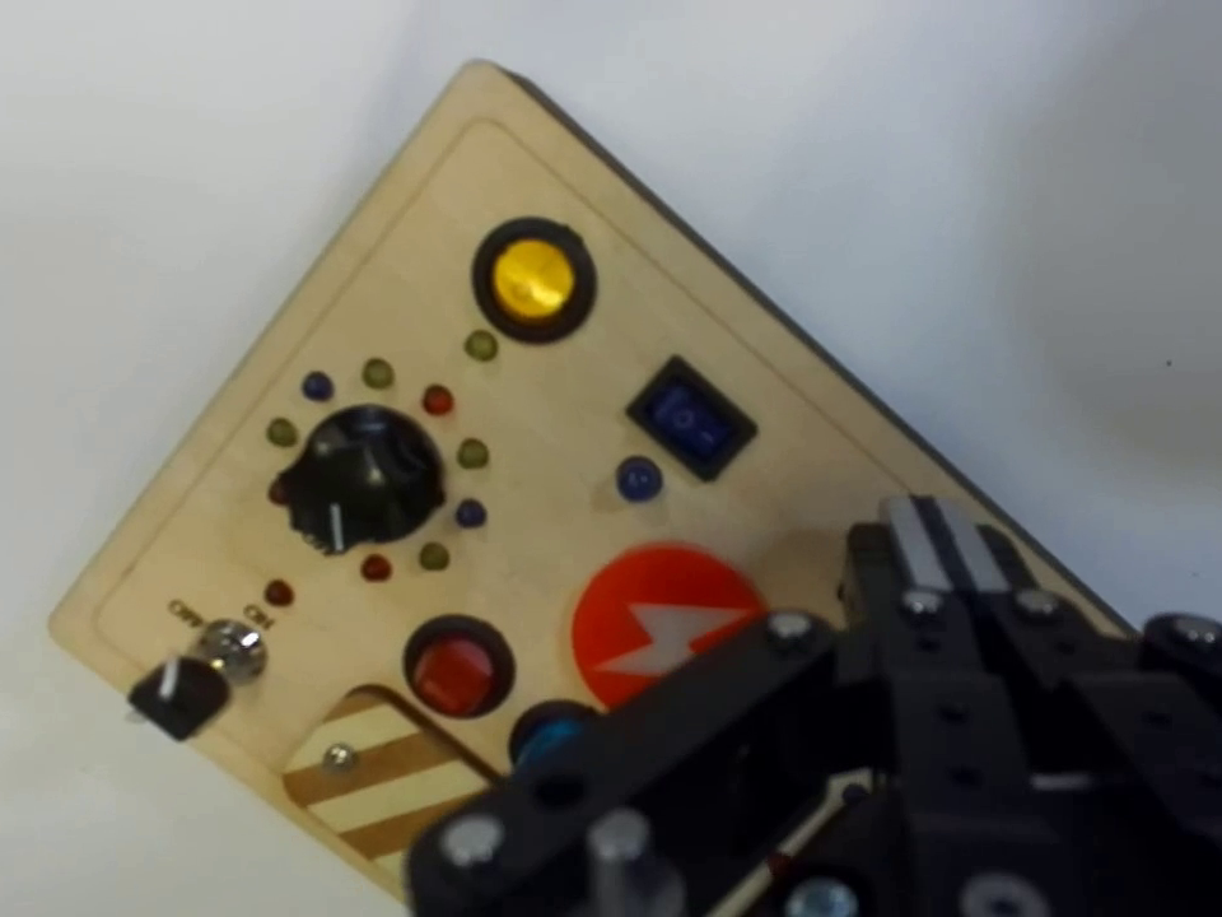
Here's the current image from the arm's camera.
Horizontally in the image, the red button at (456, 660) is, relative to the red disc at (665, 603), to the left.
The vertical direction in the picture that takes the yellow button at (535, 278) to the red disc is down.
the on-screen vertical direction for getting the board at (528, 462) to the red button at (456, 660) is down
